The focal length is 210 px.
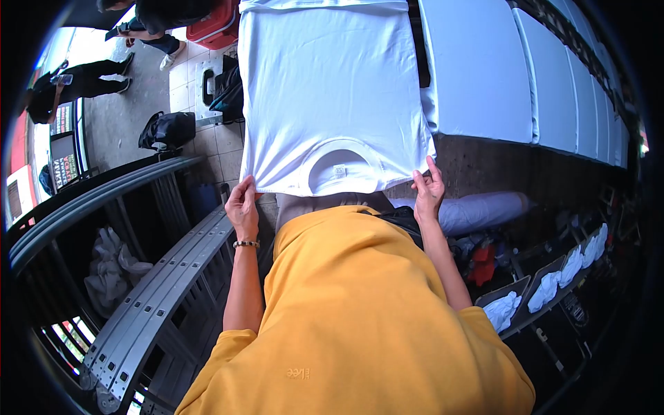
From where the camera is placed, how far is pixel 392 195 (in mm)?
1351

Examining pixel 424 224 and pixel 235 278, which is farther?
pixel 424 224

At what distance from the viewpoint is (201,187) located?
1.387 metres

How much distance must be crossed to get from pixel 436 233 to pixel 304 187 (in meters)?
0.306

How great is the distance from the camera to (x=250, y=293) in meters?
0.382

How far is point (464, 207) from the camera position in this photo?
128.0cm

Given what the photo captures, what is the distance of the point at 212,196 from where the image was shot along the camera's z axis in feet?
4.647

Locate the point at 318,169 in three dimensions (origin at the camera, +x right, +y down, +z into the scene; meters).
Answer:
(-0.029, -0.085, 0.478)

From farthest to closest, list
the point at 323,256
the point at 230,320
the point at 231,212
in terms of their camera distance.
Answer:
1. the point at 231,212
2. the point at 230,320
3. the point at 323,256

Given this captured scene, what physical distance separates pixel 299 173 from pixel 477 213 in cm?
136.9

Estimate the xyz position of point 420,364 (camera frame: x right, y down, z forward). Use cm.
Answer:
(8.3, 14.8, 14.4)

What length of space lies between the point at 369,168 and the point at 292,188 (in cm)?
18.2

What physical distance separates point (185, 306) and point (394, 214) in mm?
1064

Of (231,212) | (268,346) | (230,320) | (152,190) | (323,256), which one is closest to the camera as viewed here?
(268,346)

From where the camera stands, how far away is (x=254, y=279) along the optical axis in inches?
16.05

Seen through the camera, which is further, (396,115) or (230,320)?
(396,115)

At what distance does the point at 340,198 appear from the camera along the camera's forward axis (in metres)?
0.513

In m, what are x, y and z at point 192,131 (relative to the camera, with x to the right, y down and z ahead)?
(-1.006, -0.540, 1.231)

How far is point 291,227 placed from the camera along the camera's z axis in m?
0.479

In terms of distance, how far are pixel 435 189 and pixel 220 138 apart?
1.403 m

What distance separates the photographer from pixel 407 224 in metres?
0.483

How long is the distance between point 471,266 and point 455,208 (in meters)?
0.508

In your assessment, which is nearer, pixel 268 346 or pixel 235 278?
pixel 268 346
